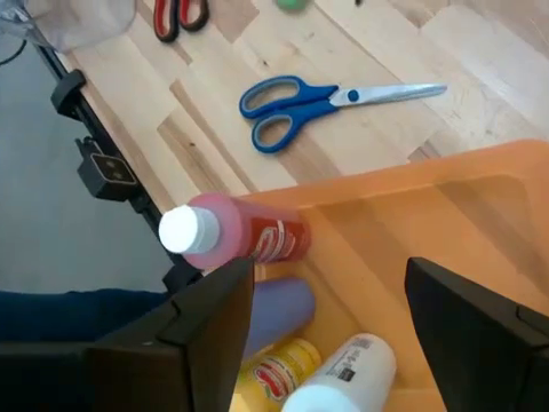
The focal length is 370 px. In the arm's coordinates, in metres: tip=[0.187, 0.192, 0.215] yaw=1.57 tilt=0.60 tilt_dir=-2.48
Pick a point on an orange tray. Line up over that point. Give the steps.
Orange tray: at (468, 252)
Where the gripper would land: (414, 256)
Gap right in the picture ~ 0.043 m
Gap up in the picture ~ 0.004 m
Picture right, in the arm's axes = (cos(yaw), sin(yaw)) = (cos(1.57), sin(1.57)) = (0.001, 1.000)
Picture up, in the arm's axes = (-sin(yaw), cos(yaw)) = (-1.000, 0.001)
Move = gap right * picture right + gap up * picture up = 0.043 * (0.001, 1.000) + 0.004 * (-1.000, 0.001) = (-0.004, 0.043) m
Goal = tip + move = (0.187, 0.192) + (-0.004, 0.043) = (0.183, 0.235) m
Length of the move = sqrt((-0.004)**2 + 0.043**2) = 0.043 m
Lined up before the move (within 0.02 m)? 0.043 >= 0.02, so no
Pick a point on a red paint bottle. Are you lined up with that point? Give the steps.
Red paint bottle: at (237, 238)
Where the gripper would land: (414, 256)
Gap right in the picture ~ -0.090 m
Gap up in the picture ~ 0.013 m
Picture right, in the arm's axes = (cos(yaw), sin(yaw)) = (cos(1.57), sin(1.57)) = (0.001, 1.000)
Picture up, in the arm's axes = (-sin(yaw), cos(yaw)) = (-1.000, 0.001)
Move = gap right * picture right + gap up * picture up = -0.090 * (0.001, 1.000) + 0.013 * (-1.000, 0.001) = (-0.013, -0.090) m
Goal = tip + move = (0.187, 0.192) + (-0.013, -0.090) = (0.174, 0.102) m
Length of the move = sqrt((-0.013)**2 + (-0.090)**2) = 0.091 m
Lined up (within 0.02 m)? 0.091 >= 0.02, so no
